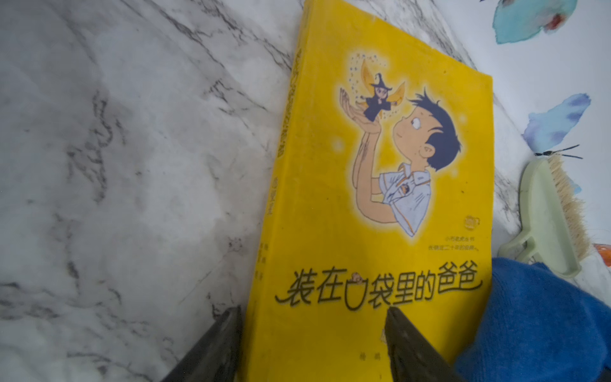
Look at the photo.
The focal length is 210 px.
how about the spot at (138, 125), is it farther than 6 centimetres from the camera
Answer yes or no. yes
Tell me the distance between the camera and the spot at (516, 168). 22.6 centimetres
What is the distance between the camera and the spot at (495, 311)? 11.9 centimetres
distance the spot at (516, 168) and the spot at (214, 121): 29.2 centimetres
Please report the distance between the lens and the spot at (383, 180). 11.3 centimetres
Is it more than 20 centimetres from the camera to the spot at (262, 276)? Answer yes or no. no
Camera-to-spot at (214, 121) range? 10.4 centimetres
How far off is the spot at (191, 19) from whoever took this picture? 10.5 centimetres
